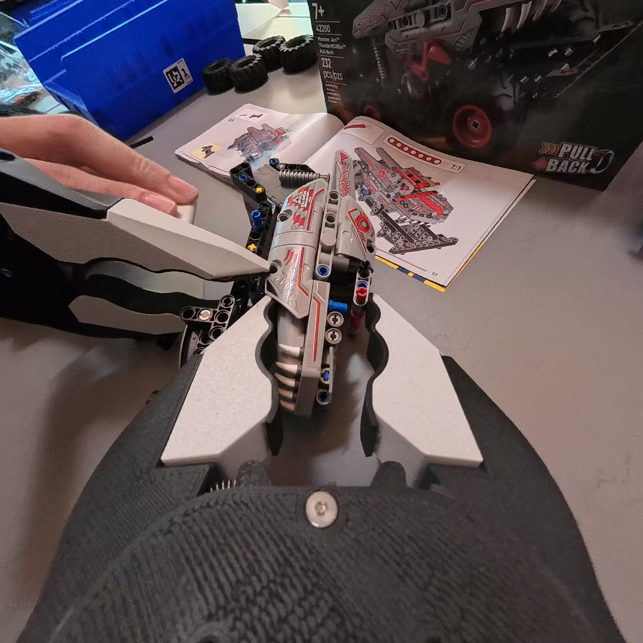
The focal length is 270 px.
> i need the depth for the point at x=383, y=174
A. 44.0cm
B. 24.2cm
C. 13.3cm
B.
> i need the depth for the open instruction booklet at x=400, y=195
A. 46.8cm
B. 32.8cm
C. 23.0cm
C.
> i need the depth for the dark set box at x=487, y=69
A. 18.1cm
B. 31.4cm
A.
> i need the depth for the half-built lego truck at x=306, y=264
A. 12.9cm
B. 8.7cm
A.
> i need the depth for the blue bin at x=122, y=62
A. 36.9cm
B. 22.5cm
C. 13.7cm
A.
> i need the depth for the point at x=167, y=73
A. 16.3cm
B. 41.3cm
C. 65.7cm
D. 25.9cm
B.
